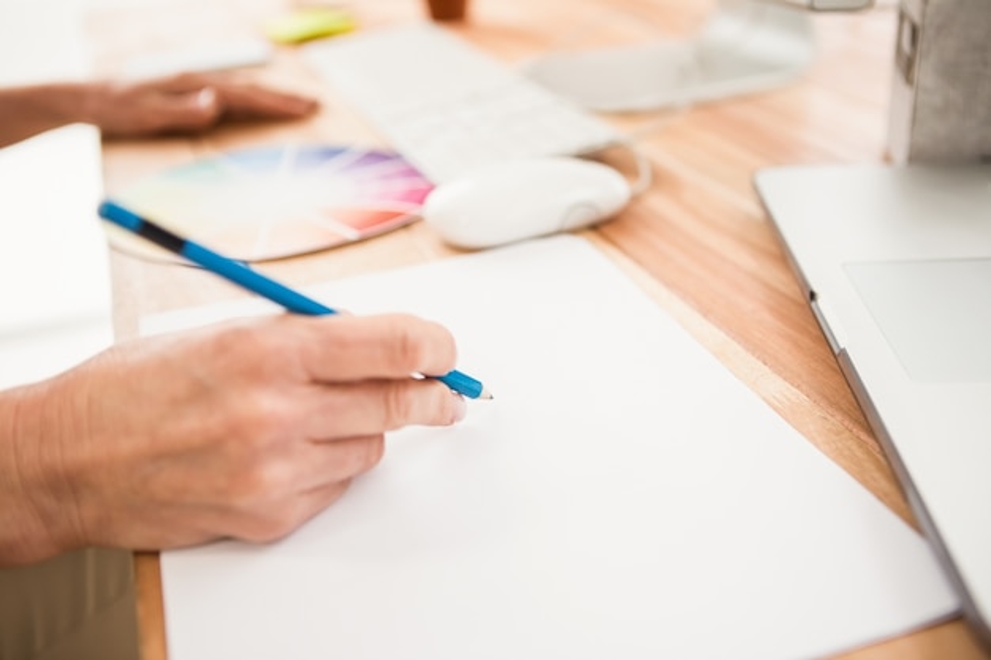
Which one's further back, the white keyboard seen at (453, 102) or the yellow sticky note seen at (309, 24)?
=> the yellow sticky note
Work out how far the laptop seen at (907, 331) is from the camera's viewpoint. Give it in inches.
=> about 21.8 inches
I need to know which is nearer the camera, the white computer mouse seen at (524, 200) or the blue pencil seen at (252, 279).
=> the blue pencil
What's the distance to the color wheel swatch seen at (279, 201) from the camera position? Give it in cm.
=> about 74.4 centimetres
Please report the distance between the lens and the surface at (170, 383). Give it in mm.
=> about 517 millimetres
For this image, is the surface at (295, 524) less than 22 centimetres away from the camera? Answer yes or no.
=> no
